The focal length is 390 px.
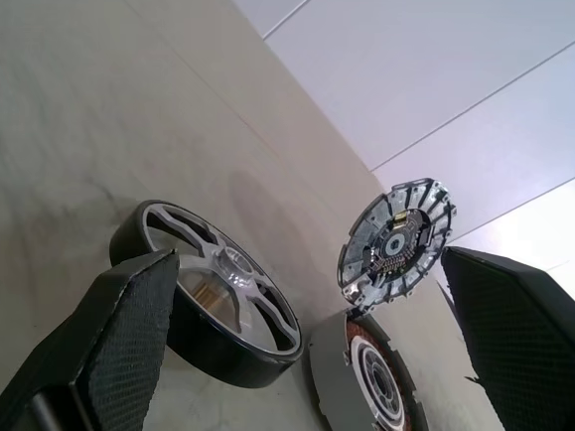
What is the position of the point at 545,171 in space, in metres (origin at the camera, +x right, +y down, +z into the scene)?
(0.616, -0.106, 0.945)

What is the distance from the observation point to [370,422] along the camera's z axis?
18.2 cm

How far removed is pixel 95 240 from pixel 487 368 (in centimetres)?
13.0

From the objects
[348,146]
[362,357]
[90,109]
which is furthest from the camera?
[348,146]

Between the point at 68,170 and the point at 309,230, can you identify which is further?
the point at 309,230

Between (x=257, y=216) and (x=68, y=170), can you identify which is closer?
(x=68, y=170)

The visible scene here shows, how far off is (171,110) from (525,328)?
230 millimetres

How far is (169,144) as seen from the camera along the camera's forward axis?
22.5 centimetres

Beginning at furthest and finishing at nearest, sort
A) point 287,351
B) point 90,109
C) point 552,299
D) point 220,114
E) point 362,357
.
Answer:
point 220,114 → point 362,357 → point 90,109 → point 287,351 → point 552,299

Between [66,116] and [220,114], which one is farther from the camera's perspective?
[220,114]

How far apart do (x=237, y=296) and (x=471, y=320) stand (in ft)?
0.265

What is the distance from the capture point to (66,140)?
157mm

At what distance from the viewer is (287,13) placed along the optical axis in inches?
25.29

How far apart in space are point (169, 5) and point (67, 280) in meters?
0.314

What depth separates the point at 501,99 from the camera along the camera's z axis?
79.8 centimetres

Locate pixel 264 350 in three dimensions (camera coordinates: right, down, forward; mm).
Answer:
(-8, 45, 129)

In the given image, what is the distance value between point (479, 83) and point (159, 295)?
83.5cm

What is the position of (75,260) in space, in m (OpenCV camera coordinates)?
(-0.072, 0.015, 0.131)

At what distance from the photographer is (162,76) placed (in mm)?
263

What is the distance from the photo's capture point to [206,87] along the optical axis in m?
0.322

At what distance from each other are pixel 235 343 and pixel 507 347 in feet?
0.237

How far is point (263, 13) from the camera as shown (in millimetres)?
639

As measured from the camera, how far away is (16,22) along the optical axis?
17.1 centimetres
